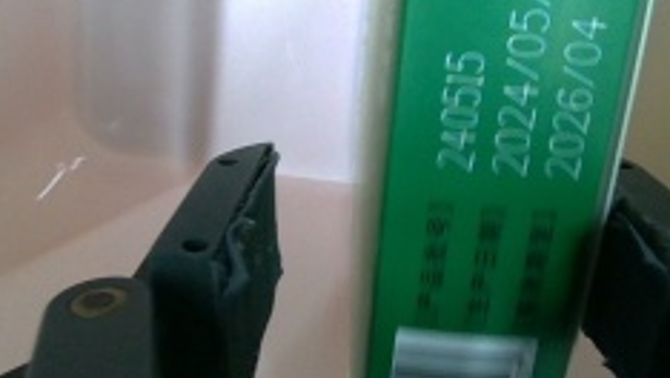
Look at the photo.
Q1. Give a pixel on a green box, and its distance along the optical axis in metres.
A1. (516, 176), 0.08 m

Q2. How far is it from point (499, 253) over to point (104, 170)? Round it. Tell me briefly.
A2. They're about 0.17 m apart.

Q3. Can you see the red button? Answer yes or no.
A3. no

